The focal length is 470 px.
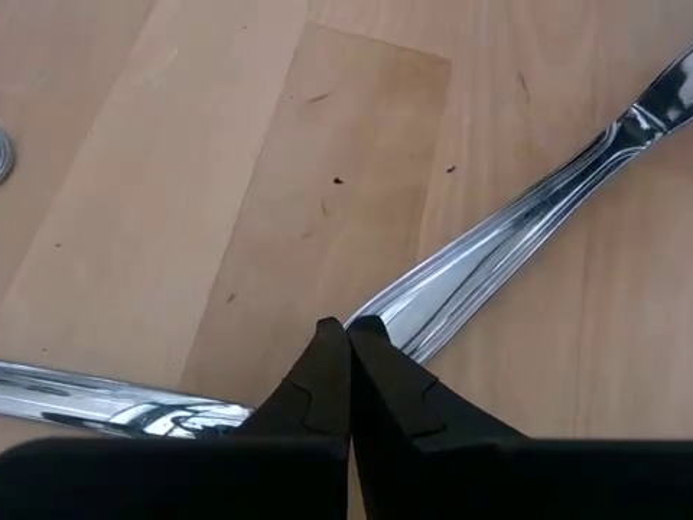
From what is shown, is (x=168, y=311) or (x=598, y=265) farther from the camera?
(x=598, y=265)

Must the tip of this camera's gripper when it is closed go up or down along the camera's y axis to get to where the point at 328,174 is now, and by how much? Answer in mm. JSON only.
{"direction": "up", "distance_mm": 50}

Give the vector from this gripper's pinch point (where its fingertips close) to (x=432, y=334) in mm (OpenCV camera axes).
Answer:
(24, 2, 31)

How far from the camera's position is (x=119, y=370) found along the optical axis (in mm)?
130

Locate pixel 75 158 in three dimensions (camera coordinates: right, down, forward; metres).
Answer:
(-0.090, -0.034, 0.148)

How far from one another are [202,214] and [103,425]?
0.069 m

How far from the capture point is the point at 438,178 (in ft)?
0.546

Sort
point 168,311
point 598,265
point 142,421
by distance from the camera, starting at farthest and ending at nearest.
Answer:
point 598,265
point 168,311
point 142,421

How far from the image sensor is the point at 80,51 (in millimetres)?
161

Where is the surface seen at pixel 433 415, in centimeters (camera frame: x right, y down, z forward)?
(1.2, 2.1, 6.5)

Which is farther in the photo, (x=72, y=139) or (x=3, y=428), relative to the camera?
(x=72, y=139)

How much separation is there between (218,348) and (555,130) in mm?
143

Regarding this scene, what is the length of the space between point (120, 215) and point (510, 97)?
0.481 feet

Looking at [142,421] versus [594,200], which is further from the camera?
[594,200]

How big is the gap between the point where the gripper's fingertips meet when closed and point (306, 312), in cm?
3.8

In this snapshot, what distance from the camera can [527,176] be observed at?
0.561ft

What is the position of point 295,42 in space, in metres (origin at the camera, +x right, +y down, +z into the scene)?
(-0.020, -0.081, 0.175)

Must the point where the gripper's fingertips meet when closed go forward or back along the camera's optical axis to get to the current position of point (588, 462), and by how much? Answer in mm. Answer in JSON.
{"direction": "back", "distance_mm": 73}

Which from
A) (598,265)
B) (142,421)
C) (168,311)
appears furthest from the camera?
(598,265)

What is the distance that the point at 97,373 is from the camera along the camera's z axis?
12.9cm

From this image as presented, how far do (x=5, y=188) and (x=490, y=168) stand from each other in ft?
0.536

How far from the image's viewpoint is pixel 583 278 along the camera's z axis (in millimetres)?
161

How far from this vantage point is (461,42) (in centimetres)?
18.6

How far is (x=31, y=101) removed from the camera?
151 mm

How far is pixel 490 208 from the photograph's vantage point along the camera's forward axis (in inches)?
6.49

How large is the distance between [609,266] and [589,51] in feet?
0.287

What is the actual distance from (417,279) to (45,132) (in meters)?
0.132
